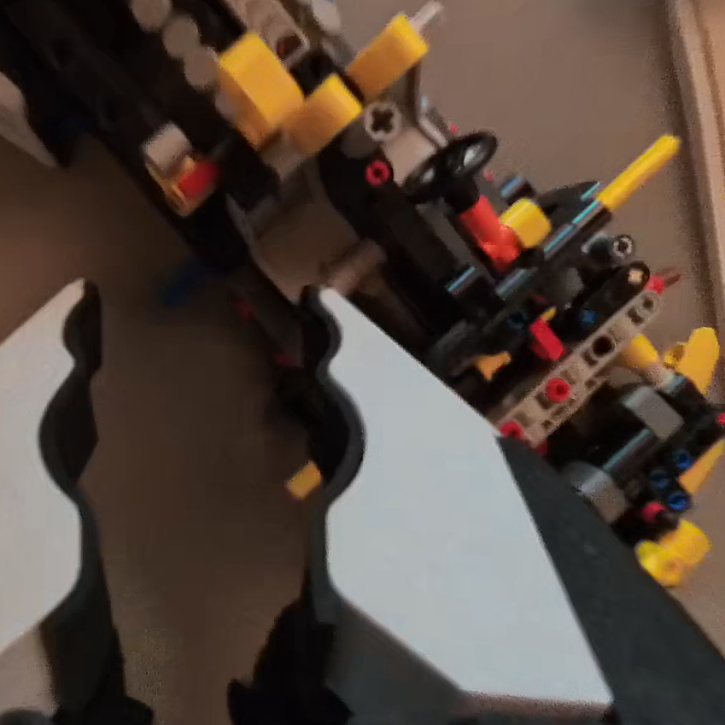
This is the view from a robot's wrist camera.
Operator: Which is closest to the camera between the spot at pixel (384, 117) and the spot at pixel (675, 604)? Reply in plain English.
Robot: The spot at pixel (675, 604).
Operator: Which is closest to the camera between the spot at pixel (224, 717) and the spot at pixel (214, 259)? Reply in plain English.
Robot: The spot at pixel (214, 259).
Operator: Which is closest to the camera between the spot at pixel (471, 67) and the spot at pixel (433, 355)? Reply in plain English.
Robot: The spot at pixel (433, 355).
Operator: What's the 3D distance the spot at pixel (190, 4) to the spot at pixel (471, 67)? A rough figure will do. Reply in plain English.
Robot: Best guess: 9 centimeters.
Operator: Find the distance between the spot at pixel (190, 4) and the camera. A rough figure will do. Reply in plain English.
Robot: Somewhere near 14 centimeters.
